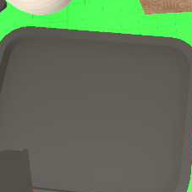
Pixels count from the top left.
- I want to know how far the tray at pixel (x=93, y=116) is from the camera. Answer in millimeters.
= 240
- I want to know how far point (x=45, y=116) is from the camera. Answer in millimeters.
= 253
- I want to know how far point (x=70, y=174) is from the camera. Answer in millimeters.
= 238
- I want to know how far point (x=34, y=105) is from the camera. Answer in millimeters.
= 257
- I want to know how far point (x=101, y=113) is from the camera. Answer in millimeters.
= 239
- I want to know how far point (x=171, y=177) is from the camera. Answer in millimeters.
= 214
